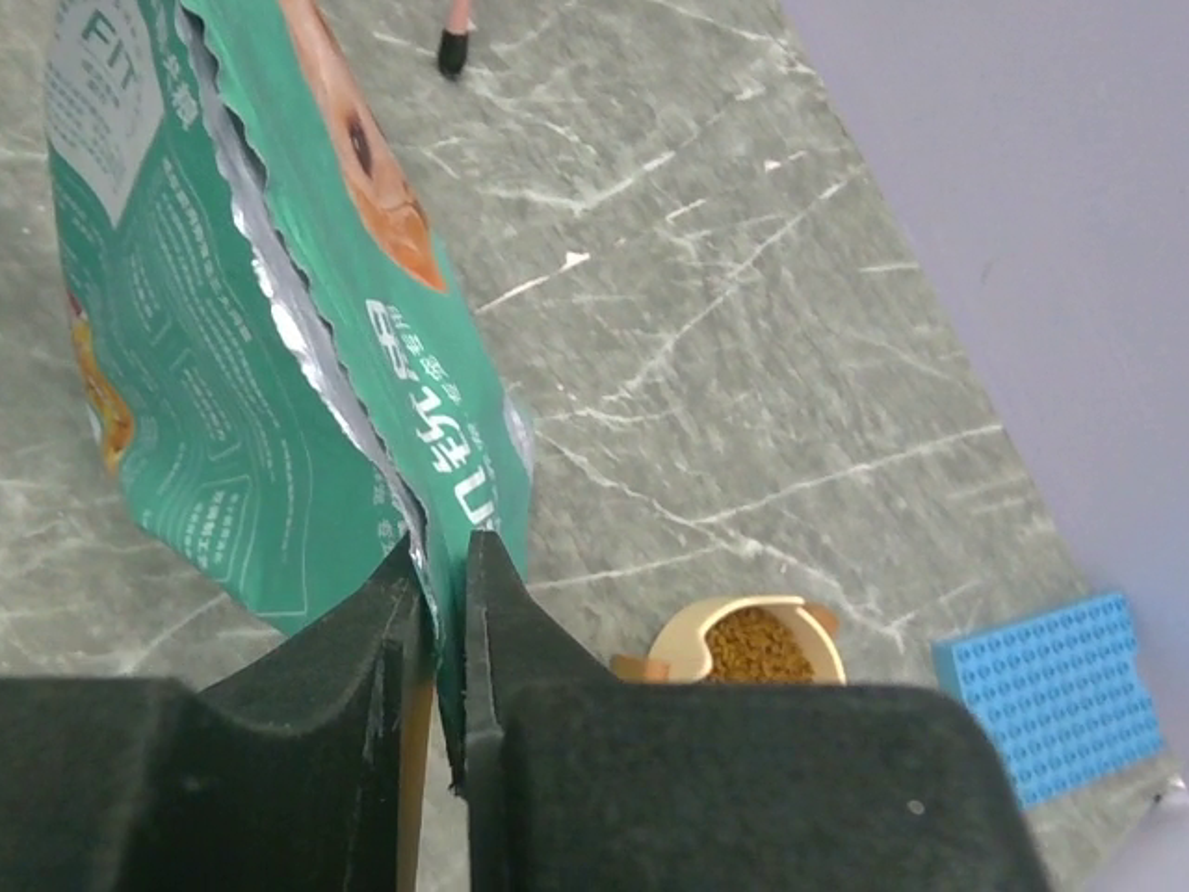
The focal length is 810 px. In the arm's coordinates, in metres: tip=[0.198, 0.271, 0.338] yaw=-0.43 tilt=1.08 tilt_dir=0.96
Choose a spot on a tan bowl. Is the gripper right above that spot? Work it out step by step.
Tan bowl: at (679, 649)
Going straight down, the gripper lands at: (298, 574)
Gap right in the image ≈ 0.222 m
Gap up in the image ≈ -0.045 m
Image right, in the arm's axes = (cos(yaw), sin(yaw)) = (cos(-0.43), sin(-0.43)) = (0.909, -0.417)
Image up, in the arm's axes = (-sin(yaw), cos(yaw)) = (0.417, 0.909)
Move = gap right × image right + gap up × image up = 0.222 × (0.909, -0.417) + (-0.045) × (0.417, 0.909) = (0.183, -0.133) m
Target = tip + move = (0.198, 0.271) + (0.183, -0.133) = (0.381, 0.138) m
Distance to move = √(0.183² + (-0.133)²) = 0.226 m
Lined up (within 0.02 m)? 0.226 ≥ 0.02, so no
